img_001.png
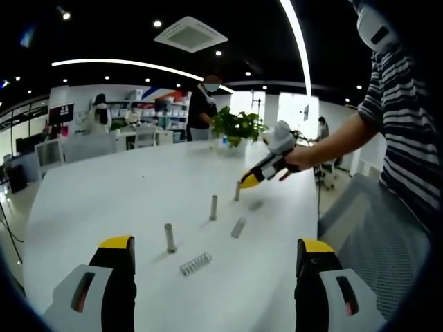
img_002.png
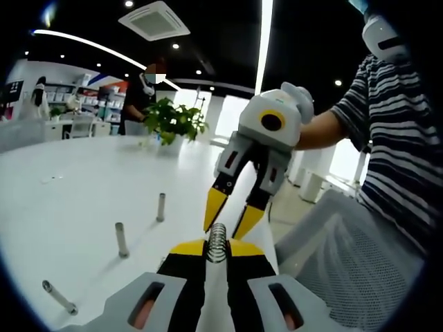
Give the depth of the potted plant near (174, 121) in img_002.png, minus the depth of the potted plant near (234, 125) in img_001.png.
-0.17 meters
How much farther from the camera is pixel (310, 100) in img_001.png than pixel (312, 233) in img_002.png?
3.55 meters
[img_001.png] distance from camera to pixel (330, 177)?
2.67 meters
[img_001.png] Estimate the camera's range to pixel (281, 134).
0.32 meters
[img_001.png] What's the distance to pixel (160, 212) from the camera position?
0.32 meters
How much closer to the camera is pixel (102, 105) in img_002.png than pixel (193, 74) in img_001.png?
1.18 meters
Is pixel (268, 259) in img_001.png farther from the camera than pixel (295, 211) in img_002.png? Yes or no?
no
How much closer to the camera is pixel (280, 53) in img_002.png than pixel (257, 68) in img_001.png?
1.54 meters
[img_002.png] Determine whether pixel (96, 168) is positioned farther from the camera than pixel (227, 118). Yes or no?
no
